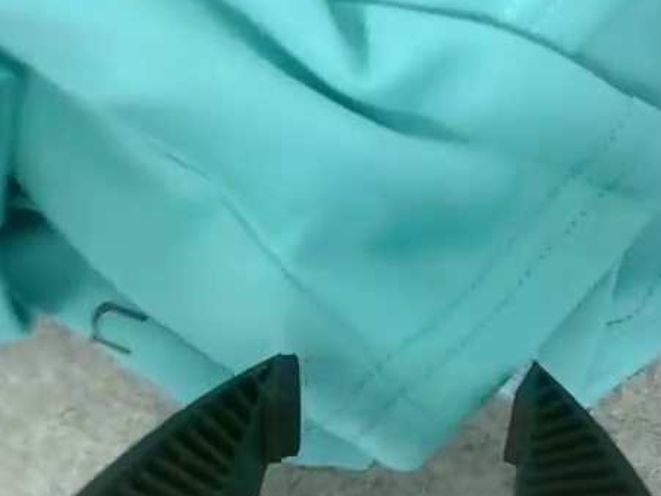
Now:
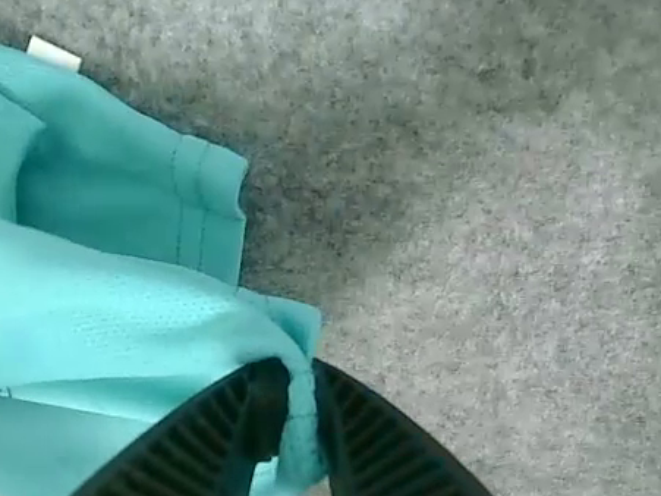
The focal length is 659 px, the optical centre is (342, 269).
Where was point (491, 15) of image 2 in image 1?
out of view
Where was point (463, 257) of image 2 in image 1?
out of view
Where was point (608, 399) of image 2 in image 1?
out of view
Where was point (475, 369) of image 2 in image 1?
out of view
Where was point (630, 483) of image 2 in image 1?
out of view
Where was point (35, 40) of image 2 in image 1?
out of view
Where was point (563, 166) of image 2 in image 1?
out of view
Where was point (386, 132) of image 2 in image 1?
out of view
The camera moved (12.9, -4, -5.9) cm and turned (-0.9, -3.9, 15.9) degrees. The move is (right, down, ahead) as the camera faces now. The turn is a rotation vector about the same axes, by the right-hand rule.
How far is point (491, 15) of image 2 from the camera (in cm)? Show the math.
Same point in image 1: out of view, so can't triangulate
Estimated depth ≈ 16.9 cm
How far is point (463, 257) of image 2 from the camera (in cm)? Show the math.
Same point in image 1: out of view, so can't triangulate
Estimated depth ≈ 19.6 cm
